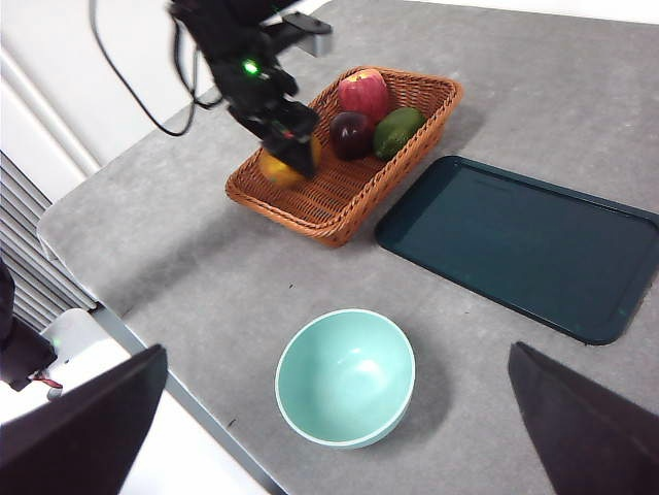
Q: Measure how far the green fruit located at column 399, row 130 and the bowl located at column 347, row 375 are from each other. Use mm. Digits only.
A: 301
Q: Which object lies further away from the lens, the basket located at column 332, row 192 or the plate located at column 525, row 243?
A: basket
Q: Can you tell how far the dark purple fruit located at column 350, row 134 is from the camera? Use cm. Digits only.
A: 58.9
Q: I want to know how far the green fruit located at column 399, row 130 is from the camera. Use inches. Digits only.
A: 22.3
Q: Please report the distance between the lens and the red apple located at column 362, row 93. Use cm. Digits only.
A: 61.3
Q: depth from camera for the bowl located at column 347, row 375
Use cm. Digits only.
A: 43.5
